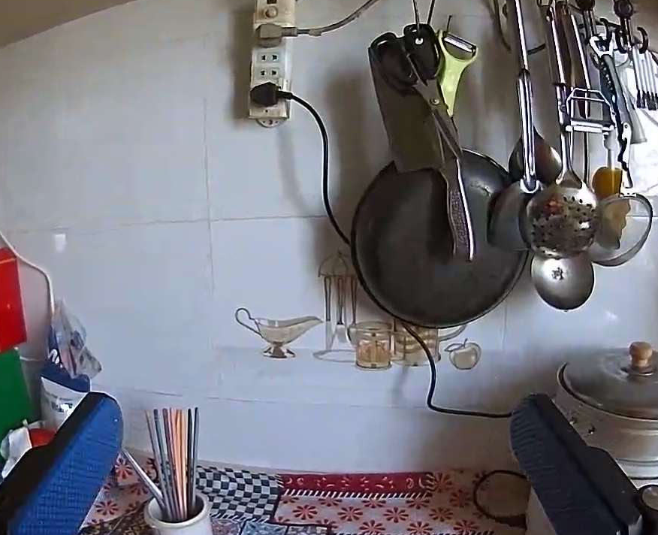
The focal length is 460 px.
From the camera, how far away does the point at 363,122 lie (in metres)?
0.63

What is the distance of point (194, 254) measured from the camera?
2.304ft

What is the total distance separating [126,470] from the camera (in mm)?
707

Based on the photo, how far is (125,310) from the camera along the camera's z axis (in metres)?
0.74

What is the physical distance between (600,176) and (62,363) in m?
0.83

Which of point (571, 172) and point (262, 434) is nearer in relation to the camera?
point (571, 172)

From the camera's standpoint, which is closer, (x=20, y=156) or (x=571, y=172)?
(x=571, y=172)

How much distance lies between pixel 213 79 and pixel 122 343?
18.56 inches

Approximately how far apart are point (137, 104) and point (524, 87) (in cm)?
58.1

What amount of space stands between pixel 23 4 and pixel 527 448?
83.2 centimetres

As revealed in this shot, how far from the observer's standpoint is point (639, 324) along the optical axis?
0.62m

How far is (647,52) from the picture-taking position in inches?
19.05

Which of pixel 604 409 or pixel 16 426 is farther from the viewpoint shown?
pixel 16 426

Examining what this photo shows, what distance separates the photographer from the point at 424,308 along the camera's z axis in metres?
0.59

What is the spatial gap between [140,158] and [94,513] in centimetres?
60.3

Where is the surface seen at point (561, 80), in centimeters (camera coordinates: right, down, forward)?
(29.4, -23.4, 49.7)

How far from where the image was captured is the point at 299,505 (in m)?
0.70

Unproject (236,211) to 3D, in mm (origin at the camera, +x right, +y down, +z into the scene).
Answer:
(-139, -84, 682)

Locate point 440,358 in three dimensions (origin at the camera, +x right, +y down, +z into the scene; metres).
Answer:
(0.169, 0.136, 0.677)

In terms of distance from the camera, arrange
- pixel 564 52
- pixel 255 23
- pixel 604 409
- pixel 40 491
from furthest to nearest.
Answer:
pixel 255 23 > pixel 564 52 > pixel 604 409 > pixel 40 491

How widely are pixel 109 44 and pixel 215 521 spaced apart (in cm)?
81.7

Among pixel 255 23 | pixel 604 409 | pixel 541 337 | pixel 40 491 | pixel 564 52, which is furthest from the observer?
pixel 541 337

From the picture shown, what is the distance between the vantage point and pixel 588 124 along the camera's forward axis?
0.49 metres
